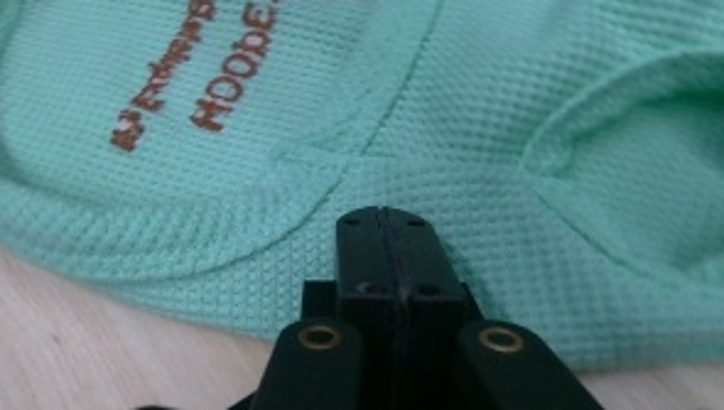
- How far back from the lens is the cloth @ <492, 101> (centimeters)? Round it. Return JSON.
- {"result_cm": 10}
- How far back from the lens is point <452, 327> (centimeters)? Round it. Return JSON.
- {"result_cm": 8}
- How far back from the lens is point <489, 347> (centimeters)? Round it. Return JSON.
- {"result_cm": 7}
- How far back from the lens is point <457, 13> (centimeters)? Round it. Return JSON.
- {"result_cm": 12}
- How far back from the lens is point <273, 369> (centimeters)? Round it. Return JSON.
- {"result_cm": 6}
- How far back from the lens is point <597, 337> (centimeters)? Round it. Return JSON.
- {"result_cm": 9}
